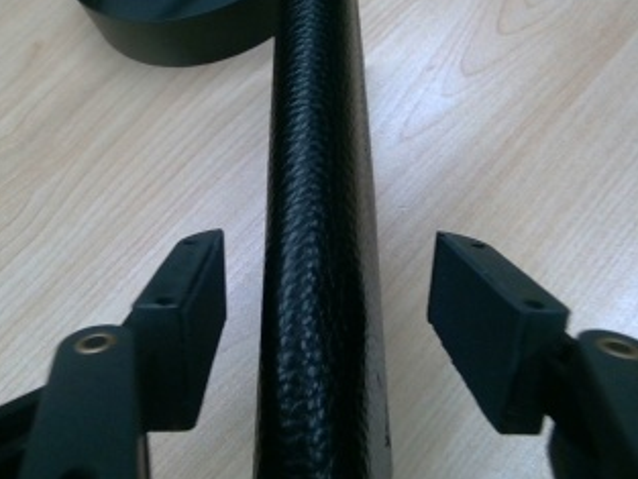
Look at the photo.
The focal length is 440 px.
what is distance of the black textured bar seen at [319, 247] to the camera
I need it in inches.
3.5
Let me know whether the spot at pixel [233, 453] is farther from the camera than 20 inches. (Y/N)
N
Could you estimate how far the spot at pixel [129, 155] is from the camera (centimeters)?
22.0
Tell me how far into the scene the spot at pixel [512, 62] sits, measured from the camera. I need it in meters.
0.212
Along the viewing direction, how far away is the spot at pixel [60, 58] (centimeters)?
25.4
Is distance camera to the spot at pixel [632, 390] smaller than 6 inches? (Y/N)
Y
